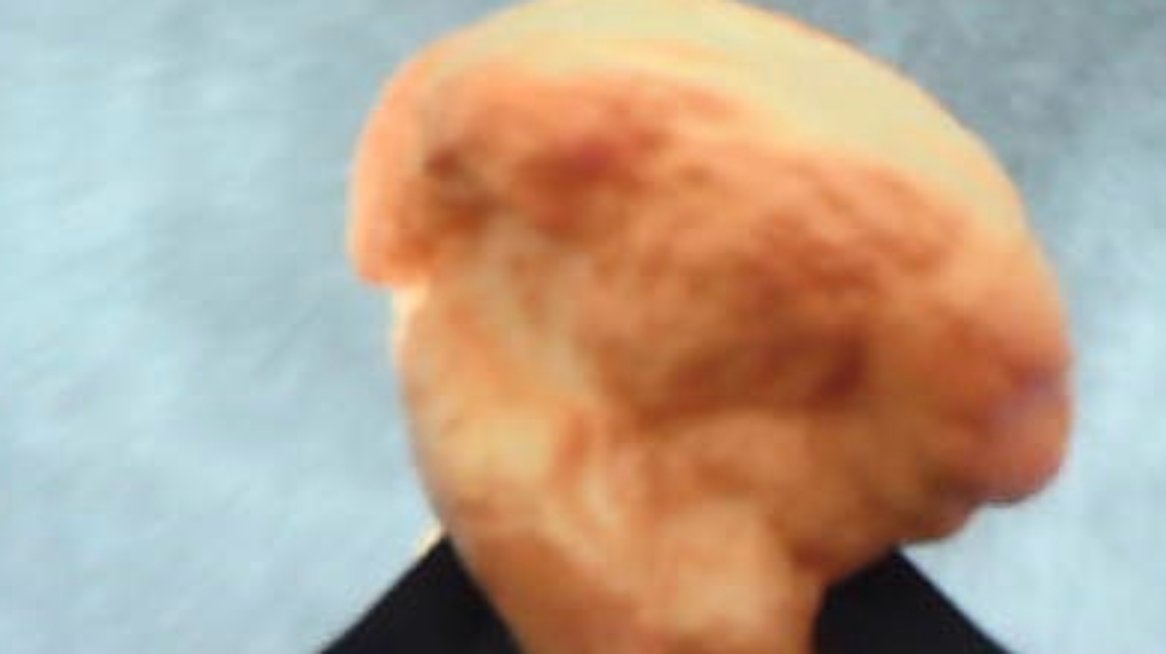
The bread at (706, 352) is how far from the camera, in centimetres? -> 7.9
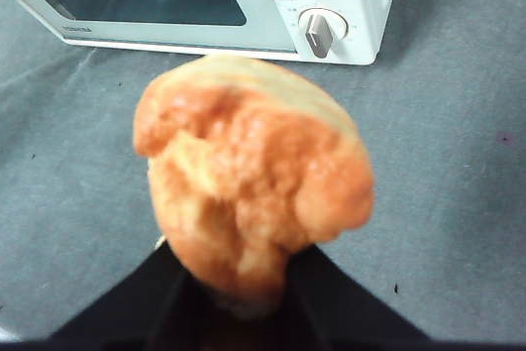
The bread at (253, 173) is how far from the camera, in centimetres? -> 7.9
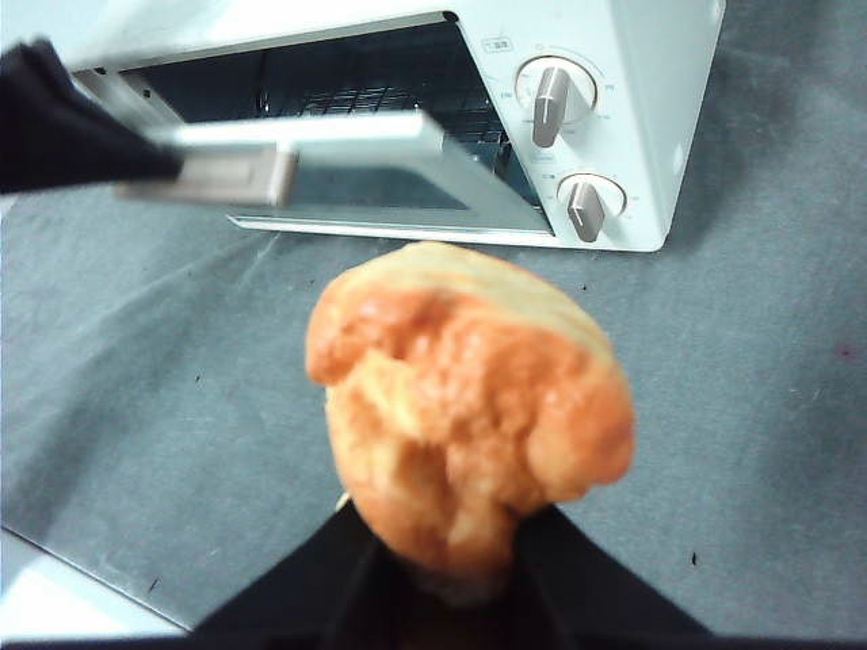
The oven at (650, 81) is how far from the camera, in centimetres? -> 27.7
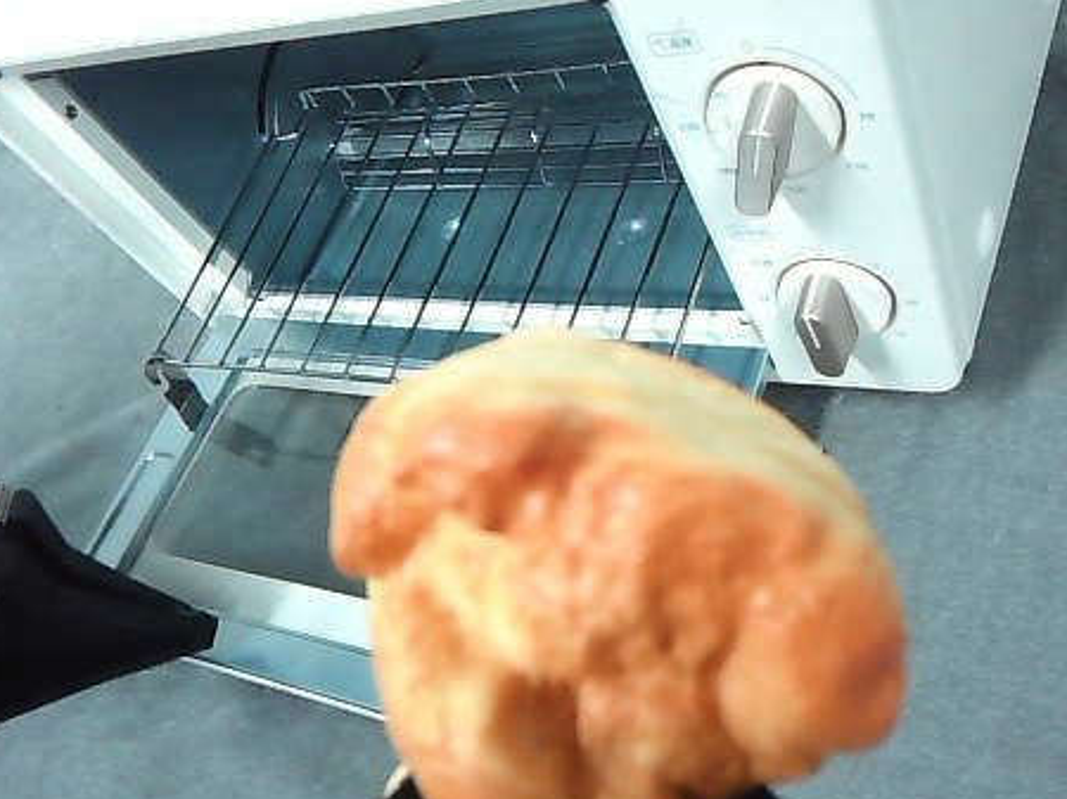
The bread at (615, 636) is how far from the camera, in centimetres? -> 7.8
